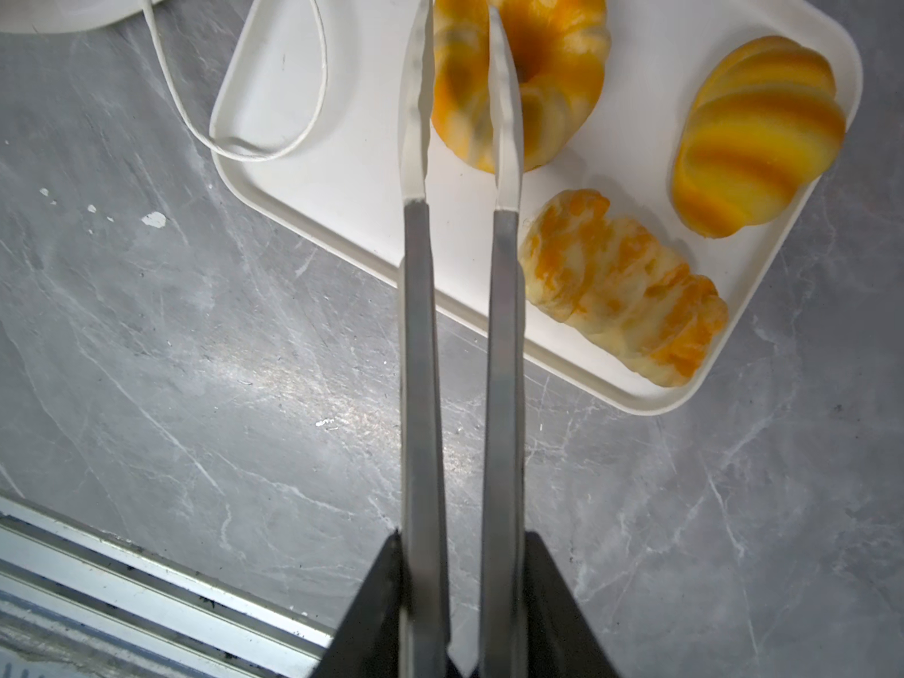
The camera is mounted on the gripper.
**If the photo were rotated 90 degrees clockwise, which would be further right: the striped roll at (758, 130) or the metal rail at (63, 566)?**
the striped roll

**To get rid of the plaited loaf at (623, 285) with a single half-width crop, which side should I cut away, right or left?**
right

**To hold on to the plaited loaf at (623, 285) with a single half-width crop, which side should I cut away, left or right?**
left

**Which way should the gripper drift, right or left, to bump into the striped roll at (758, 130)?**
right

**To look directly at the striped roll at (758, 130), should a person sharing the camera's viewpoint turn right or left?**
right

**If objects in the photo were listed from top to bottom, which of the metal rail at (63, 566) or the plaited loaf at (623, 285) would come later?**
the metal rail

